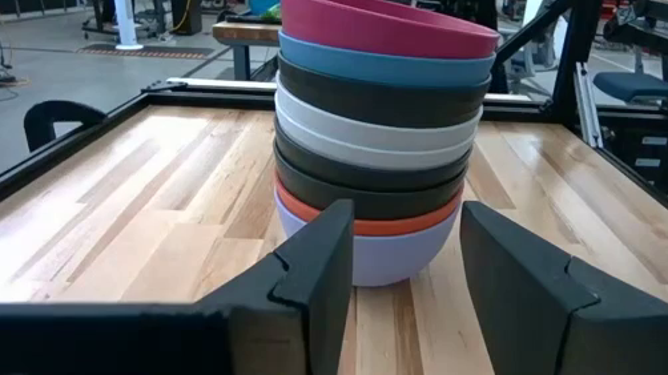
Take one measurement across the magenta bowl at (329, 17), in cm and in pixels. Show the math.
Real size ≈ 12.3 cm
Edge pixels: (281, 9), (495, 47)
Size in pixels = √((495 − 281)² + (47 − 9)²) = 217 px
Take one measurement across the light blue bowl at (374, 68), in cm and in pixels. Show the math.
Real size ≈ 11.8 cm
Edge pixels: (283, 52), (487, 74)
Size in pixels = √((487 − 283)² + (74 − 52)²) = 205 px
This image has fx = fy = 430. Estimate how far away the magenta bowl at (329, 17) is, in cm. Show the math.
Depth = focal length × real size ÷ size in pixels = 430 × 12.3 ÷ 217 = 24.4 cm
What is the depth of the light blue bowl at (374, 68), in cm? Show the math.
Depth = focal length × real size ÷ size in pixels = 430 × 11.8 ÷ 205 = 24.8 cm
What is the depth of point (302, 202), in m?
0.274
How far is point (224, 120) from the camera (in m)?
0.697
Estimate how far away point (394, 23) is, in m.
0.214
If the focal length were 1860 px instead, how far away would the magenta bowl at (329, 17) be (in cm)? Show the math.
Depth = focal length × real size ÷ size in pixels = 1860 × 12.3 ÷ 217 = 105.4 cm
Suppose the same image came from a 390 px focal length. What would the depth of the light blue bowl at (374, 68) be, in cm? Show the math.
Depth = focal length × real size ÷ size in pixels = 390 × 11.8 ÷ 205 = 22.4 cm
